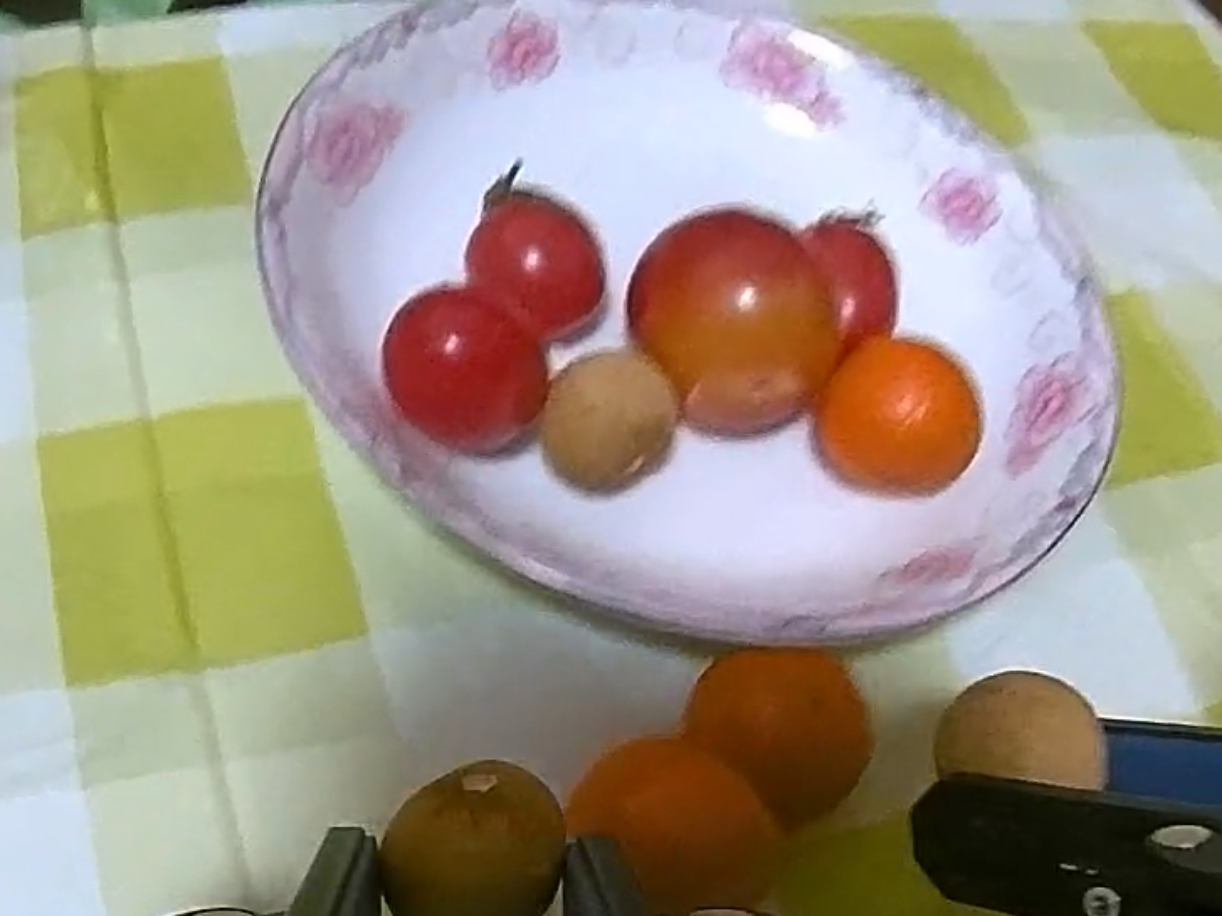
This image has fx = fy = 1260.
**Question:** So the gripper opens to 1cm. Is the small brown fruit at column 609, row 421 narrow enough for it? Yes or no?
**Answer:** No

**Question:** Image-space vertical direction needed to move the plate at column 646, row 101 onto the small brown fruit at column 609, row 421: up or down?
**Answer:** down

